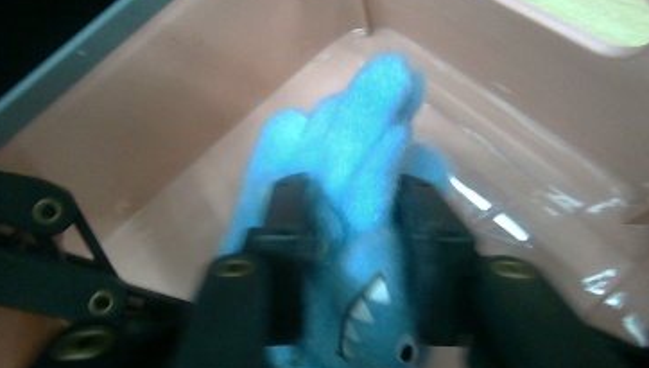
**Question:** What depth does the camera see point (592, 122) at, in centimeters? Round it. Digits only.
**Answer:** 15

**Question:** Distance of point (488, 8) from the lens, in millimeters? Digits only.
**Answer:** 151

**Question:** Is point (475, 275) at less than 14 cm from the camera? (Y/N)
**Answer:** Y

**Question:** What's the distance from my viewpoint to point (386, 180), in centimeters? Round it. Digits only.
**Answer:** 8

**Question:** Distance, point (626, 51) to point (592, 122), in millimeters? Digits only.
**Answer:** 33

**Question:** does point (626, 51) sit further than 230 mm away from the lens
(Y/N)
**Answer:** N

